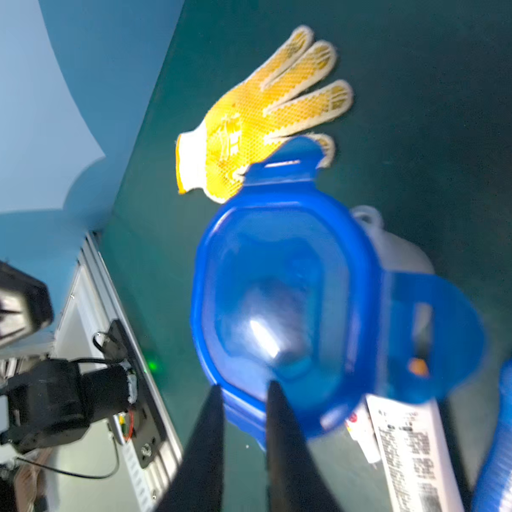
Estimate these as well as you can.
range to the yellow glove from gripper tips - 10.9 inches
